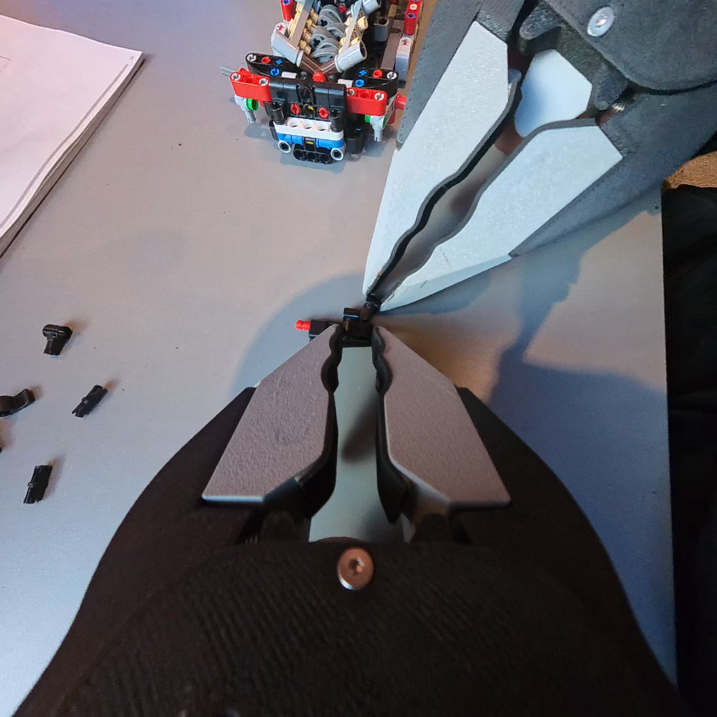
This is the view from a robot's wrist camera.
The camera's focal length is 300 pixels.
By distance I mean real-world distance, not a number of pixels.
<question>How far are the spot at (533,355) and the spot at (300,492) from each other? Reply in plain English.</question>
<answer>The actual distance between the spot at (533,355) and the spot at (300,492) is close to 0.136m.</answer>
<question>Seen from the camera, which is farther off, the spot at (533,355) or the spot at (49,53)? Reply in plain English.</question>
<answer>Of the spot at (533,355) and the spot at (49,53), the more remote from the camera is the spot at (49,53).</answer>
<question>Compute the norm of the vector from the spot at (357,119) to the spot at (210,11). Reply in plain English.</question>
<answer>In the real scene, the spot at (357,119) and the spot at (210,11) are separated by 0.167m, point to point.</answer>
<question>distance from camera to the spot at (357,119)? Reply in plain English.</question>
<answer>The depth of the spot at (357,119) is 0.172m.</answer>
<question>The spot at (185,207) is how far from the camera? Reply in plain English.</question>
<answer>From where the picture was taken, the spot at (185,207) is about 0.179m away.</answer>
<question>Report the depth value at the spot at (133,232). Reply in plain English.</question>
<answer>The estimated depth of the spot at (133,232) from the camera is 0.175m.</answer>
<question>What's the camera's distance to the spot at (210,11)? Reply in plain English.</question>
<answer>Seen from the camera, the spot at (210,11) lies at a depth of 0.221m.</answer>
<question>How far into the scene is the spot at (300,492), counting from the camera? Reply in plain English.</question>
<answer>Looking through the camera, the spot at (300,492) is about 0.068m away.</answer>
